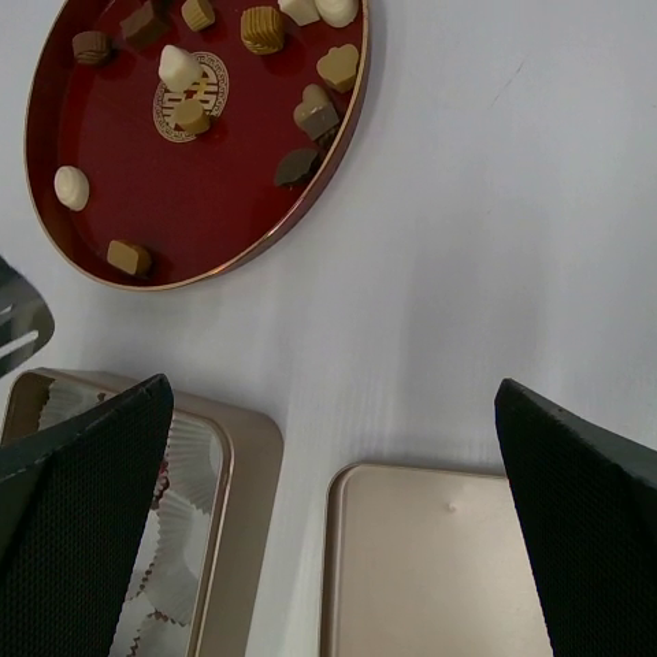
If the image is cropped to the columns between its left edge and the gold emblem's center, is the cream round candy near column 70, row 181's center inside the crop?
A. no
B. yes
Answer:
B
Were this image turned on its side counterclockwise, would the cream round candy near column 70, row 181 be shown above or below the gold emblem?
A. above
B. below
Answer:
B
